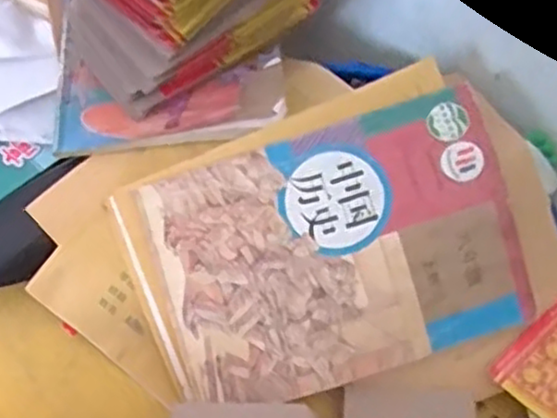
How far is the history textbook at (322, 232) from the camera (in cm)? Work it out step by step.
Edges: (143, 304), (504, 184)
Actual span ≈ 28.1 cm
Span in pixels = √((504 − 143)² + (304 − 184)²) = 380 px
Focal length ≈ 710 px
Distance = focal length × actual span / span in pixels = 710 × 28.1 / 380 = 52.5 cm
